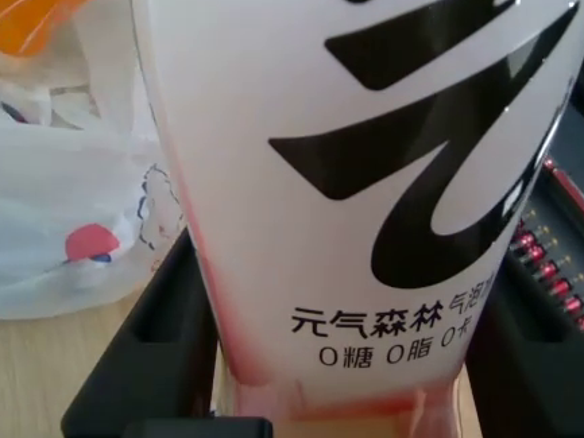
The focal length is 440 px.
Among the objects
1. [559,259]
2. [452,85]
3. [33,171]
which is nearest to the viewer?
[452,85]

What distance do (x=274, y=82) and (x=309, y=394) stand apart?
0.192 ft

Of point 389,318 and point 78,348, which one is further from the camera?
point 78,348

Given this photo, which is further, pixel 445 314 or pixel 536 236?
pixel 536 236

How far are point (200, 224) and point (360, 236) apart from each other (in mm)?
24

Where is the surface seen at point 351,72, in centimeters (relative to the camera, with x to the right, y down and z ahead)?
(0.7, -1.6, 4.8)

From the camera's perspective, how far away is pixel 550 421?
0.205ft

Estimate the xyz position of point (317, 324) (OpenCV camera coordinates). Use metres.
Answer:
(0.004, 0.017, 0.071)

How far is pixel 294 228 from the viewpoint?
60mm

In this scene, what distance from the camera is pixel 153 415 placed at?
65 mm

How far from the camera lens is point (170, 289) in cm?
9.1

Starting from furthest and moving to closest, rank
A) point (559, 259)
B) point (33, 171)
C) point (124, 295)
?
point (559, 259) > point (124, 295) > point (33, 171)

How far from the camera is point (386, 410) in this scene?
86 millimetres

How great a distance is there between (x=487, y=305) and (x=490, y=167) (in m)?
0.039

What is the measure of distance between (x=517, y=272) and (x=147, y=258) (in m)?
0.181

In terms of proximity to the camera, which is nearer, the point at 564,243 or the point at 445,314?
the point at 445,314

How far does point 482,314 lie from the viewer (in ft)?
0.282

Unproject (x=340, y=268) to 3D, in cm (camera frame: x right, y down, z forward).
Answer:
(0.7, 0.7, 6.4)

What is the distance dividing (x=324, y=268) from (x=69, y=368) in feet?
0.560

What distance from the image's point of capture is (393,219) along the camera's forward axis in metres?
0.059

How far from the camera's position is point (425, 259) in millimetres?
64

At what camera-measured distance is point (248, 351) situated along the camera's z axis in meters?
0.079

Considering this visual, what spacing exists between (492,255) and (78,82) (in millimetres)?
314
